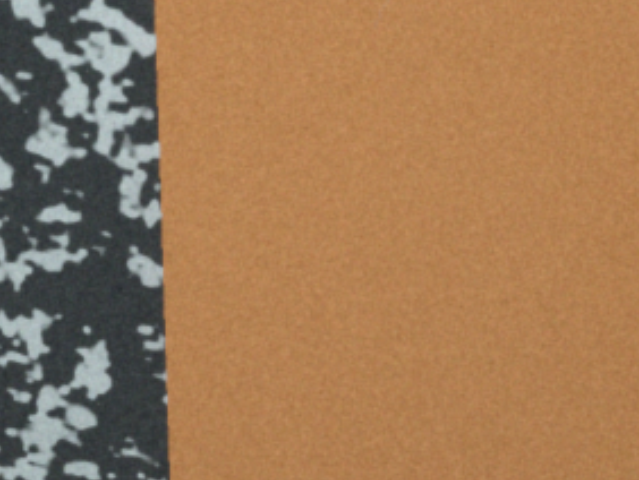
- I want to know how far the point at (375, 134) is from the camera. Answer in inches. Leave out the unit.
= 7.2
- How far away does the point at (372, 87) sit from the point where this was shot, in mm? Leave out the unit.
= 178
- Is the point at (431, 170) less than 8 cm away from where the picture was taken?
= No
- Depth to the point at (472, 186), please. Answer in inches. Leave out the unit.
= 7.3
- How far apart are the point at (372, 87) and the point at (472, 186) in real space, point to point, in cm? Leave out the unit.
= 2.1
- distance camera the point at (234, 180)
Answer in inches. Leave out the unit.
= 7.4
